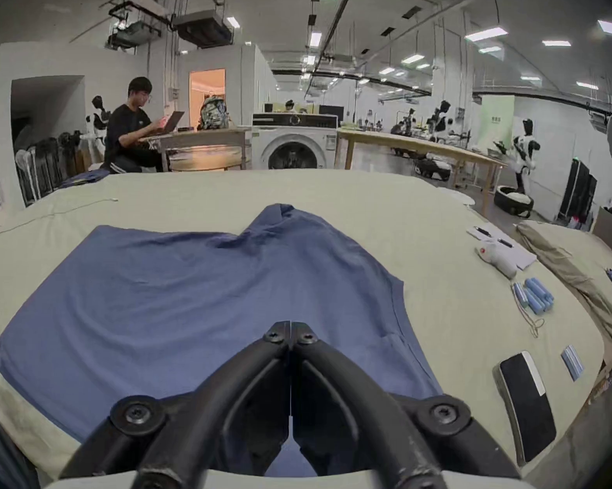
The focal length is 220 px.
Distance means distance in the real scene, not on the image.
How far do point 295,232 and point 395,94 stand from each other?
8.959m

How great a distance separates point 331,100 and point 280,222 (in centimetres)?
852.9

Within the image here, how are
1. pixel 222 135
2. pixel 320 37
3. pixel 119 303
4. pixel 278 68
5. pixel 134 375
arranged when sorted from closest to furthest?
1. pixel 134 375
2. pixel 119 303
3. pixel 222 135
4. pixel 320 37
5. pixel 278 68

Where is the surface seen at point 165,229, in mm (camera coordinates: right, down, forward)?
(-332, -31, 453)

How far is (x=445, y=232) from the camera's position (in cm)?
53.4

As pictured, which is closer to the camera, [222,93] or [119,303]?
[119,303]

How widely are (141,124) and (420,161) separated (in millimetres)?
4385

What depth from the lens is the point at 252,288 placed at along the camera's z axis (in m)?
0.327

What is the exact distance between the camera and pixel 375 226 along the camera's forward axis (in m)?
0.534

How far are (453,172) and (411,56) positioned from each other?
5.003 m

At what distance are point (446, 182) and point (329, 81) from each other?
19.887 feet

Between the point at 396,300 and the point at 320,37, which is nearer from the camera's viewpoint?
the point at 396,300

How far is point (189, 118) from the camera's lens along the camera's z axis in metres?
5.263

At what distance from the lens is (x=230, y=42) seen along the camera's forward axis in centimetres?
420.3

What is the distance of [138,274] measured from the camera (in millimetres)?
315

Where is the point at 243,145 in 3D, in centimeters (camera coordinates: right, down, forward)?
(-48.8, -78.5, 158.9)

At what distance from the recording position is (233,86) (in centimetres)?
490.6

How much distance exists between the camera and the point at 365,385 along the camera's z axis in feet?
0.232

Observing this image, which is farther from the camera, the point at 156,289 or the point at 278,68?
the point at 278,68

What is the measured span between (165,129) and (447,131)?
4.389 meters

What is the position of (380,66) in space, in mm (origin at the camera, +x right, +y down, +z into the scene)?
(3045, -6803, 6402)

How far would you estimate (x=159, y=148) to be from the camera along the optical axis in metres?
1.535

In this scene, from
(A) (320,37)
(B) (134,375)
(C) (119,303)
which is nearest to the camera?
(B) (134,375)
